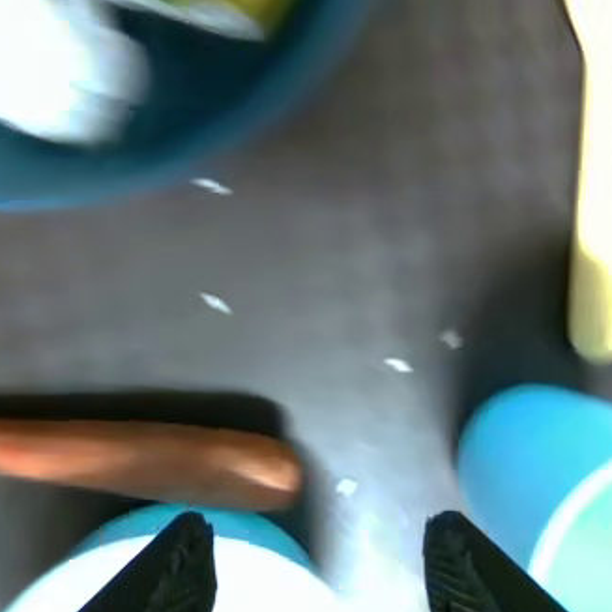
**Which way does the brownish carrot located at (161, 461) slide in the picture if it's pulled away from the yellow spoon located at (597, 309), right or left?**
Left

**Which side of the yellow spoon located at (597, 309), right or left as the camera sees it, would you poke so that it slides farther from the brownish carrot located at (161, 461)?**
Left

